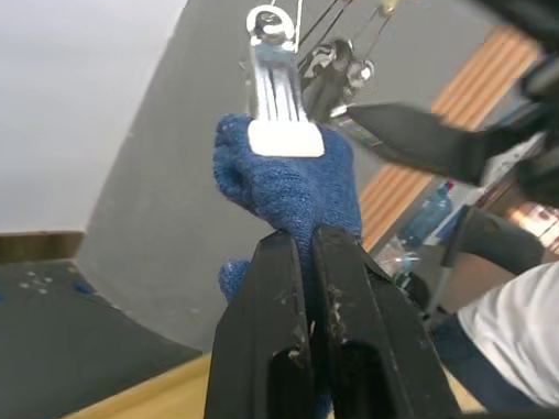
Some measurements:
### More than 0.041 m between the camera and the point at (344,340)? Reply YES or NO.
YES

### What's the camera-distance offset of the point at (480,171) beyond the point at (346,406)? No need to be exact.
0.11 m

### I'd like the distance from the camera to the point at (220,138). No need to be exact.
0.13 m

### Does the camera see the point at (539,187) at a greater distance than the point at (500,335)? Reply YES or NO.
NO

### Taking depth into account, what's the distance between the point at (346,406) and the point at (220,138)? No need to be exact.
0.09 m

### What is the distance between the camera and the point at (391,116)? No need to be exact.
0.17 m

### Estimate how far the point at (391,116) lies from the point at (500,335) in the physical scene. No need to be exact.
0.79 m

